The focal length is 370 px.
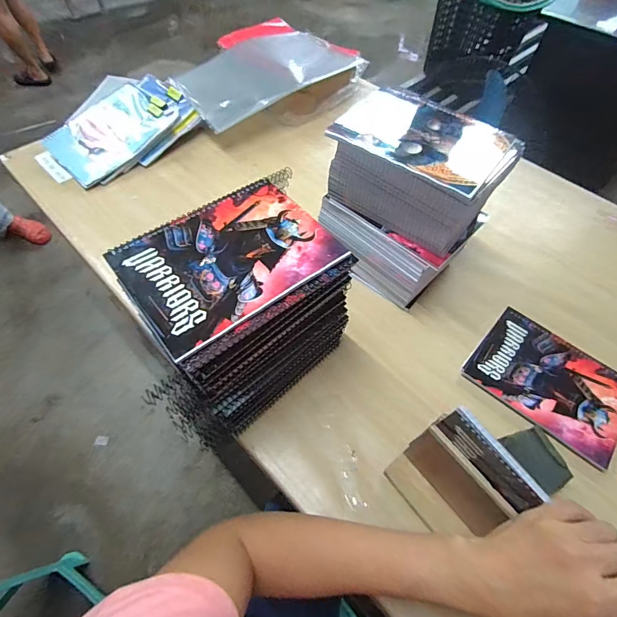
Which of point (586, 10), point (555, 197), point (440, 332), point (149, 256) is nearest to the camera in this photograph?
point (149, 256)

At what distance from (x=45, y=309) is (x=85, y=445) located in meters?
0.745

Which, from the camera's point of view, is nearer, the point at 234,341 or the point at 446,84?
the point at 234,341

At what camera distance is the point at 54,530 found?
1.213 metres

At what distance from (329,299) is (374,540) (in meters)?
0.235

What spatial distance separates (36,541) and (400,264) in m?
1.452

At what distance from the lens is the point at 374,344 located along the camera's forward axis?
0.563 m

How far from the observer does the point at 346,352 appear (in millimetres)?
549

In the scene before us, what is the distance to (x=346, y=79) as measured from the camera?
3.100ft

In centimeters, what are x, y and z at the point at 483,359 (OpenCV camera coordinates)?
(25.8, 7.6, 54.5)

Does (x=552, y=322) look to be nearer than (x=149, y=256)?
No

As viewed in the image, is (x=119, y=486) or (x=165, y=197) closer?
(x=165, y=197)

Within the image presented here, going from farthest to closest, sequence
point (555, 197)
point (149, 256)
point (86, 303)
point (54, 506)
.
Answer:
point (86, 303) > point (54, 506) > point (555, 197) > point (149, 256)

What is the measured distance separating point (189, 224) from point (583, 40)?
7.737ft

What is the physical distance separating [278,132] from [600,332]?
2.527 ft

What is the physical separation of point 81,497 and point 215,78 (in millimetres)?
1417

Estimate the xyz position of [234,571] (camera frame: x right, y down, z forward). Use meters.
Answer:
(-0.063, 0.224, 0.314)

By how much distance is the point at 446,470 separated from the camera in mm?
393

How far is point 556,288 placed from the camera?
2.081 feet

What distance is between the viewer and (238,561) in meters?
0.321

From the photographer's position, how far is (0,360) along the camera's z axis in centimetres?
161.8

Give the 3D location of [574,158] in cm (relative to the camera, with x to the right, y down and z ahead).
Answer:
(149.2, -84.5, 207.4)

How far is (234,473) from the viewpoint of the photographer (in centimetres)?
127.2
